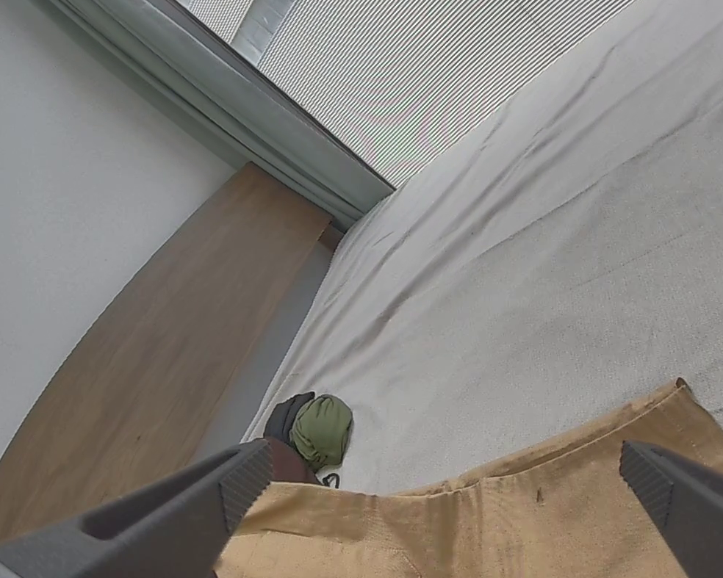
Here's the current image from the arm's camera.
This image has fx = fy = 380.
**Question:** Roughly how much farther back than pixel column 622, row 300 is pixel column 286, row 383?
A: 0.38 m
B: 0.65 m
C: 0.22 m
**Answer:** B: 0.65 m

**Question:** If you stretched a string from pixel column 605, row 482 straight to pixel column 133, row 153, how long would it be?
A: 0.34 m
B: 1.55 m
C: 0.56 m
D: 0.93 m
**Answer:** B: 1.55 m

**Question:** distance camera pixel column 438, row 138
A: 1.21 m
B: 2.48 m
**Answer:** A: 1.21 m

**Question:** Answer this for the image: pixel column 281, row 317 closer to the camera than pixel column 605, row 482?
A: Yes
B: No
**Answer:** B: No

**Question:** In three-dimensional space, how far apart are pixel column 438, row 138 and pixel column 622, row 300?
A: 0.35 m
B: 1.90 m
C: 0.61 m
D: 1.07 m
**Answer:** D: 1.07 m

**Question:** In the actual world, pixel column 281, row 317 is how far from pixel column 286, row 383?
A: 0.20 m
B: 0.34 m
**Answer:** B: 0.34 m

